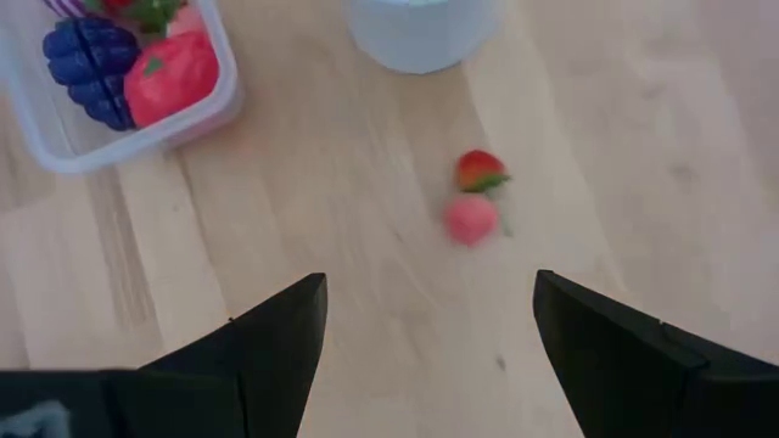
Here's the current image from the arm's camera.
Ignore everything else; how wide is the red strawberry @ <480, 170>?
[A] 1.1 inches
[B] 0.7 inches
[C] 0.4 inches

[A] 1.1 inches

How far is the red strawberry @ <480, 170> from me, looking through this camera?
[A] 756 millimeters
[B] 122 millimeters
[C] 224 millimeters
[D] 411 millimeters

[C] 224 millimeters

